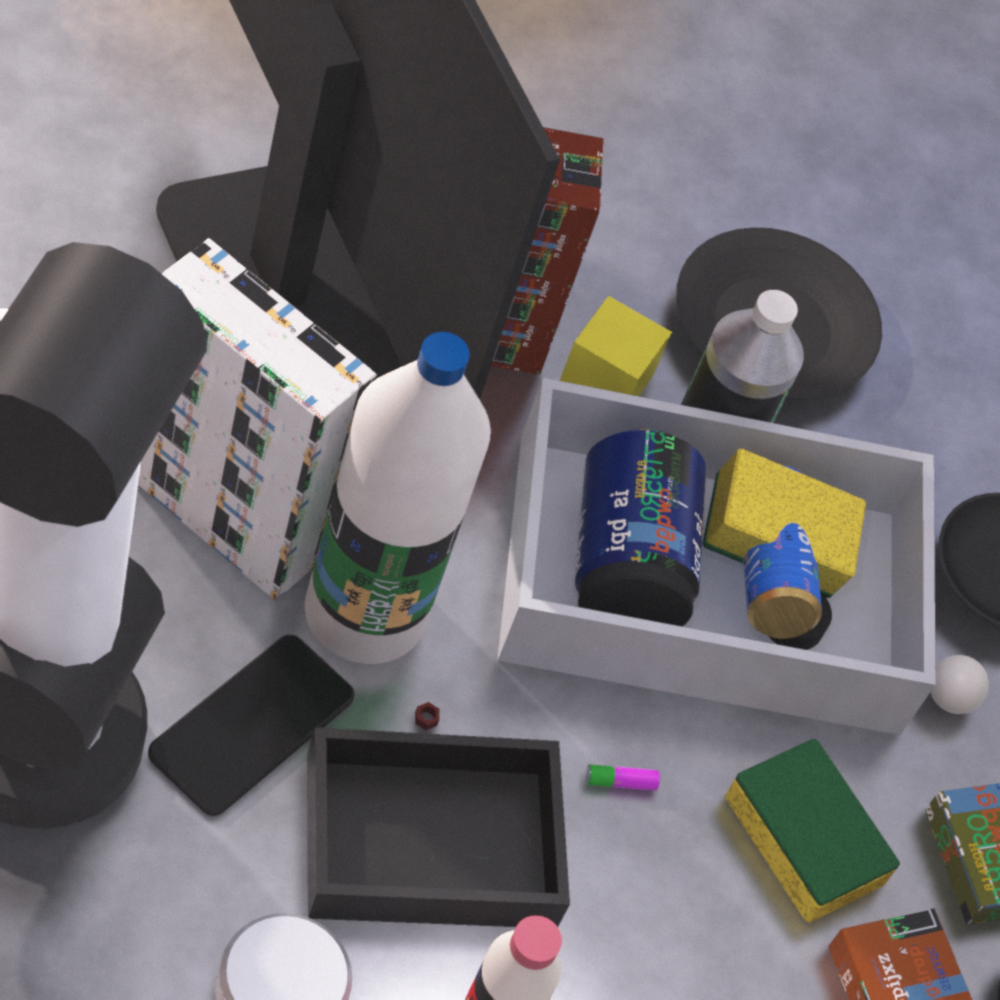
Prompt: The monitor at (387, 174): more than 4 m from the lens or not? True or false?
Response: False.

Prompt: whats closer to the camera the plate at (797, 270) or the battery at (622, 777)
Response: The battery.

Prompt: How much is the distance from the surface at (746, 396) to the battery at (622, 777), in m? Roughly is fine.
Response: Roughly 0.3 m.

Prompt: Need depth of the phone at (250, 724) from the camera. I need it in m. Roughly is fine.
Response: Roughly 1.8 m.

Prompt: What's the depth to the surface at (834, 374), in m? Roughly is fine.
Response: Roughly 2.0 m.

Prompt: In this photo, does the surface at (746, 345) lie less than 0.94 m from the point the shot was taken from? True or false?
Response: False.

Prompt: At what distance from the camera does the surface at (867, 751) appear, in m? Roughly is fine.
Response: Roughly 1.9 m.

